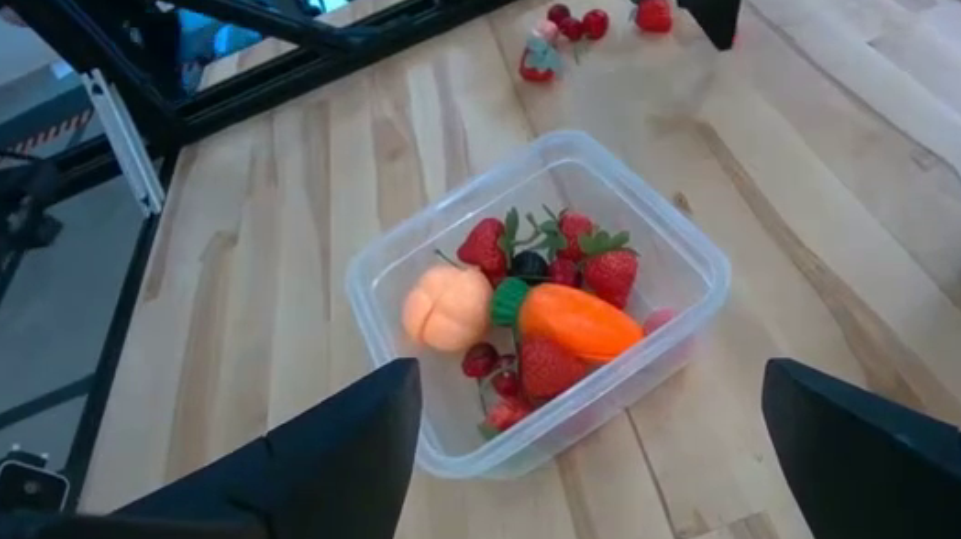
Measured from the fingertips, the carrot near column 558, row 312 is 21.3 cm away.
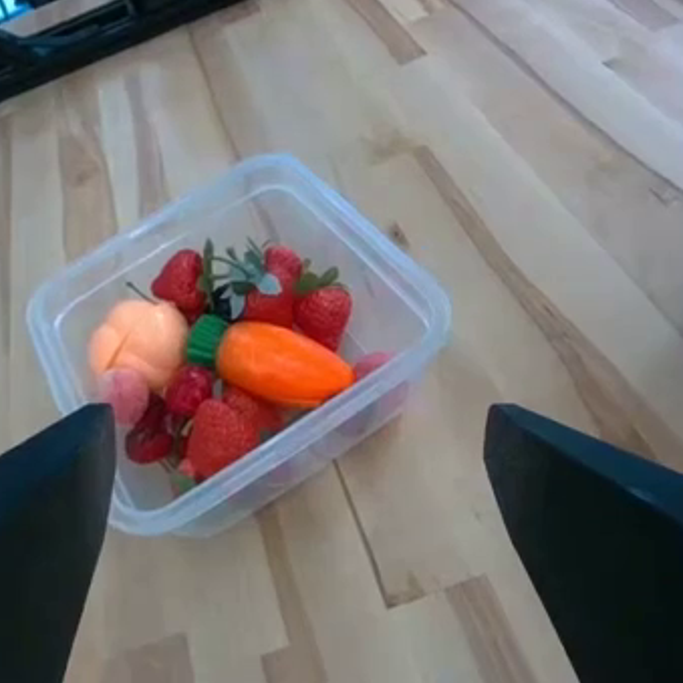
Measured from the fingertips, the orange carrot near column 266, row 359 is 21.1 cm away.
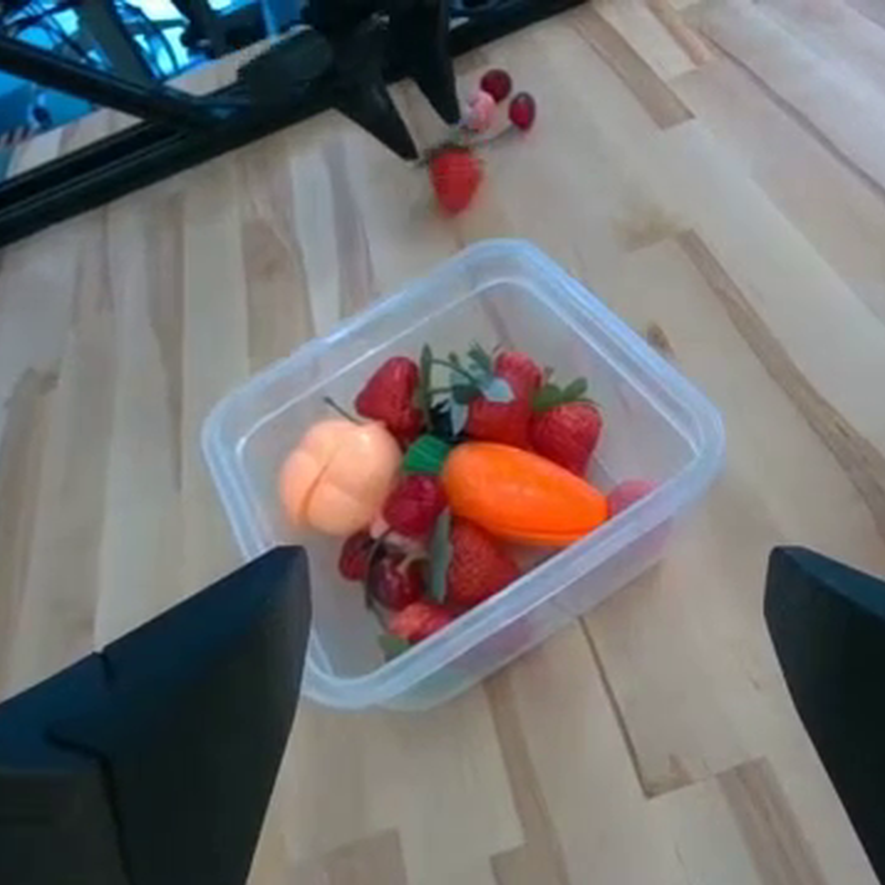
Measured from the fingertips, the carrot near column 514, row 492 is 21.0 cm away.
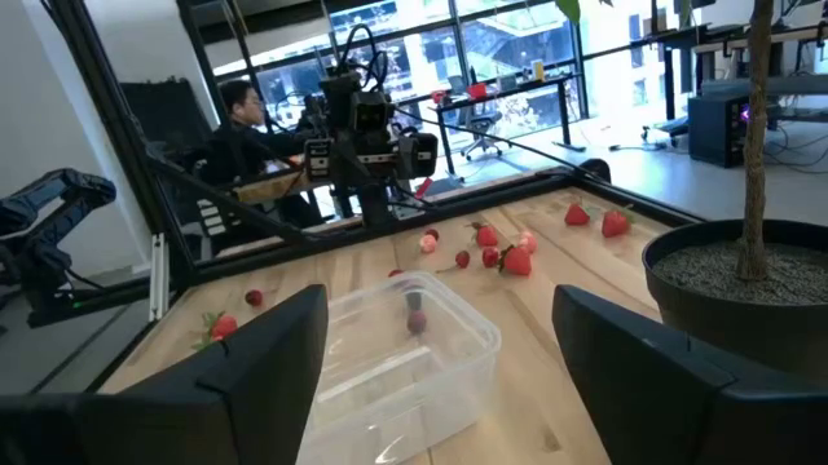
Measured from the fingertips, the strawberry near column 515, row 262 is 41.5 cm away.
